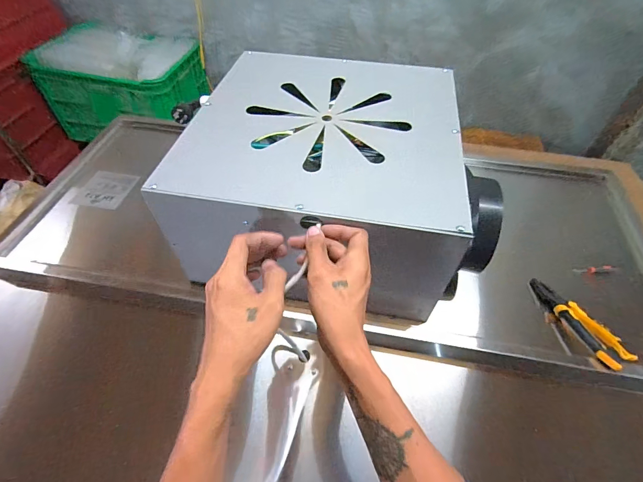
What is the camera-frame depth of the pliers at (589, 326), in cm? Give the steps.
Edges: (528, 282), (622, 367)
Physical span across the view ≈ 19.8 cm
Apparent span = sqrt((622 - 528)^2 + (367 - 282)^2) = 127 px
Focal length ≈ 340 px
Distance = focal length * physical span / apparent span = 340 * 19.8 / 127 = 53.0 cm
